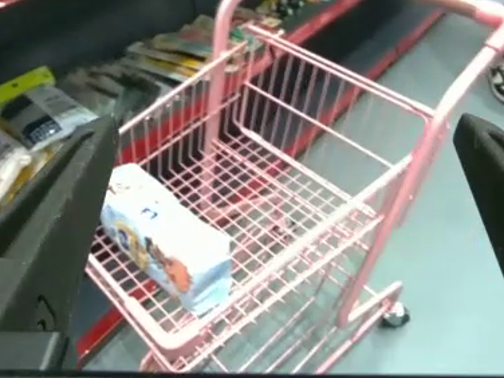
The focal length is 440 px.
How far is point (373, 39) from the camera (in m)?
1.912
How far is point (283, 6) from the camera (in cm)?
137.6
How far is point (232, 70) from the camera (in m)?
1.138
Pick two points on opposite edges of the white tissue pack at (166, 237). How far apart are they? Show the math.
True span ≈ 10.1 cm
Endpoints: (140, 268), (189, 212)
Span in the image = √((189 − 140)² + (268 − 212)²) = 74 px
